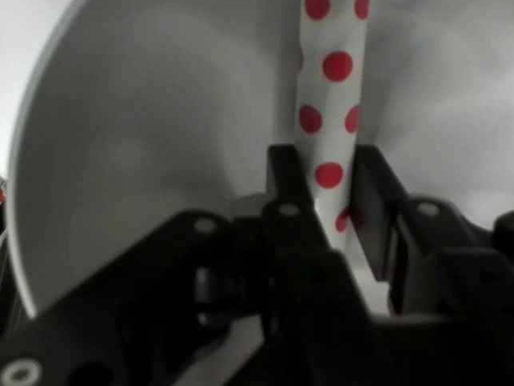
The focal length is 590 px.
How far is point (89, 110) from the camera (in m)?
0.128
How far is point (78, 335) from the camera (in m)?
0.090
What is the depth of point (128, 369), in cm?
8.7
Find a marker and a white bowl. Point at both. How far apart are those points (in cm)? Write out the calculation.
Marker: pixel (336, 38), depth ≈ 14.5 cm
White bowl: pixel (147, 94), depth ≈ 14.4 cm
Gap across the image ≈ 4.9 cm
Depth gap = 14.5 - 14.4 = 0.1 cm
Straight-line distance = √(gap across the image² + depth gap²) = √(4.9² + 0.1²) = 4.9 cm
